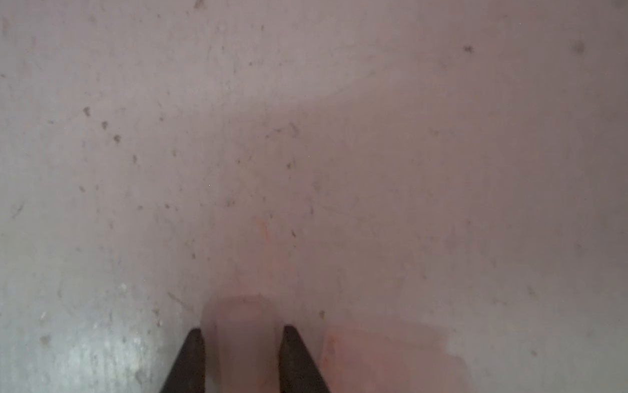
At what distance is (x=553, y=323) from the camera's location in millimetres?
118

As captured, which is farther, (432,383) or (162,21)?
(432,383)

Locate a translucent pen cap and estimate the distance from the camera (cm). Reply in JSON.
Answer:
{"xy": [246, 374], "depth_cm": 10.1}

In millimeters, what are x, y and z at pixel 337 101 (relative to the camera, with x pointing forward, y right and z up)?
(96, 6, 25)

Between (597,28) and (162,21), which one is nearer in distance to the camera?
(162,21)

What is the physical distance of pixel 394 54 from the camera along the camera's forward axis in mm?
98

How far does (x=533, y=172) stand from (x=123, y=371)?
0.129 meters

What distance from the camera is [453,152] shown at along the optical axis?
105 mm

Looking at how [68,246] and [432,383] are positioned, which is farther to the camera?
[432,383]

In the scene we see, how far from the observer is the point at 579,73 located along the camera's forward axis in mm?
109

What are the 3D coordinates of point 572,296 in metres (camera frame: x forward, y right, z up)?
(0.118, 0.069, -0.025)

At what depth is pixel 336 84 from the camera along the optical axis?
9.6 cm

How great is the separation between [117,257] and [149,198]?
0.74 inches

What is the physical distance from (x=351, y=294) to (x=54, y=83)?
0.102m

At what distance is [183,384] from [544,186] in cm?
10.6

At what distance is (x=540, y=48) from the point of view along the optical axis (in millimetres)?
106

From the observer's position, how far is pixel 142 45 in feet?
0.269

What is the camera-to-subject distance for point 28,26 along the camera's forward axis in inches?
2.92
